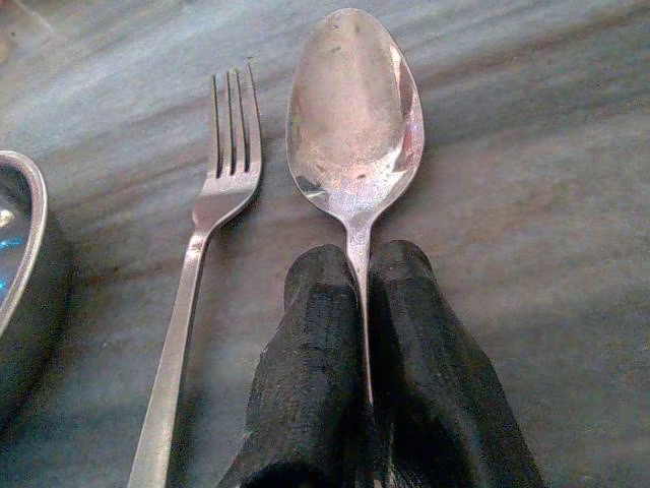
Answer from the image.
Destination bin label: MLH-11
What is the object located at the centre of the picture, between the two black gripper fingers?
The object is a metal spoon.
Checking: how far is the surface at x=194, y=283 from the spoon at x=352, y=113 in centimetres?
6.8 centimeters.
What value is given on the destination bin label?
The destination bin label gives the value MLH-11.
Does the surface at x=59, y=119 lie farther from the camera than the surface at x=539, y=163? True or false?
True.
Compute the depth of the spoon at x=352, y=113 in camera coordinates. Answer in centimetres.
12.4 centimeters.
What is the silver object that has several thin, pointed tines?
The object is a metal fork.
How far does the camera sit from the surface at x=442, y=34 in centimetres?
13.7 centimeters.
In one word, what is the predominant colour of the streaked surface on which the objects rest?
Grey
